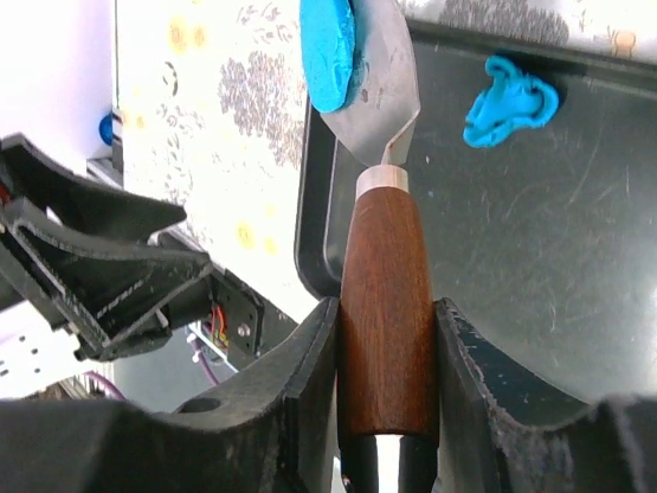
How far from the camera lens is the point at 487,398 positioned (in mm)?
73

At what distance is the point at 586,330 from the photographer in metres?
0.32

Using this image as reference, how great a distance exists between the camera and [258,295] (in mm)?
571

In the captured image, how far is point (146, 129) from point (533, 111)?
498 mm

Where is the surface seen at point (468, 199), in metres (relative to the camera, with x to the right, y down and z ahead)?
(0.100, -0.033, 0.355)

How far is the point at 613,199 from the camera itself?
28.5cm

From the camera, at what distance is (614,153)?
0.28 m

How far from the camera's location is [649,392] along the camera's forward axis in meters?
0.30

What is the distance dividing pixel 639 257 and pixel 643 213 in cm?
2.7

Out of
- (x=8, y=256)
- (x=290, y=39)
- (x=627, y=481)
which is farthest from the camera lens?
(x=290, y=39)

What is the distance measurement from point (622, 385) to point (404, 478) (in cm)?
27.1

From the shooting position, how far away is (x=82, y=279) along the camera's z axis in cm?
31.8

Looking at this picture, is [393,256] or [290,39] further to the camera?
[290,39]

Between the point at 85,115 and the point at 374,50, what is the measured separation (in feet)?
2.20

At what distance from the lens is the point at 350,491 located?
10.7cm

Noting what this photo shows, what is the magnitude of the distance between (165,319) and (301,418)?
0.51 m

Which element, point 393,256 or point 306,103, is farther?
point 306,103

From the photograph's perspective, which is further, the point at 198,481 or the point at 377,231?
the point at 377,231

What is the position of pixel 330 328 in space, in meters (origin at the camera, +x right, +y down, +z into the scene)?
(0.001, 0.018, 0.116)

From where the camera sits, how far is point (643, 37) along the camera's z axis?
0.25 meters

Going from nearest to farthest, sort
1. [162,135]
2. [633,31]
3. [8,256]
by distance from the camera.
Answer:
[633,31], [8,256], [162,135]

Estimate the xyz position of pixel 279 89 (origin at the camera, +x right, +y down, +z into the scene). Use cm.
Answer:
(-4.2, -14.0, 46.6)

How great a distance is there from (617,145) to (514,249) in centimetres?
9.5
